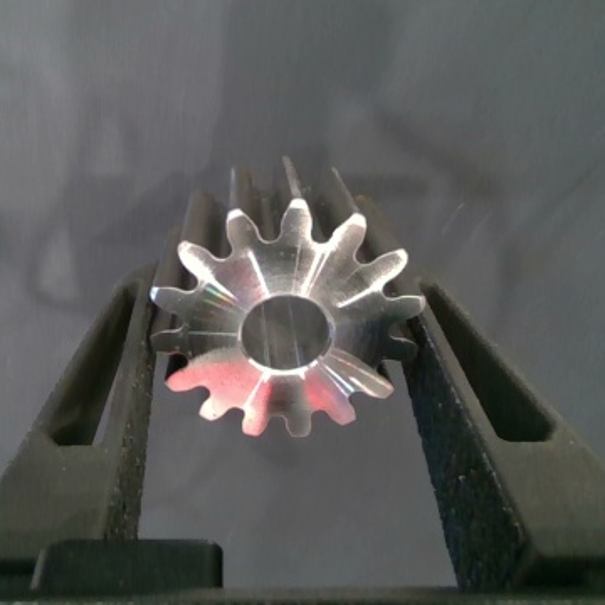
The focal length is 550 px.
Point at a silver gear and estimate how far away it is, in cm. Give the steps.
Position in the image: (242, 336)
Endpoints: (185, 357), (399, 273)
Size in pixels = sqrt((399 - 185)^2 + (357 - 273)^2) = 230 px
True size ≈ 4.1 cm
Depth = focal length * true size / size in pixels = 550 * 4.1 / 230 = 9.8 cm
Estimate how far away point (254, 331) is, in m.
0.102
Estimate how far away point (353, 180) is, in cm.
16.1
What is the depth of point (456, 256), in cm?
17.3
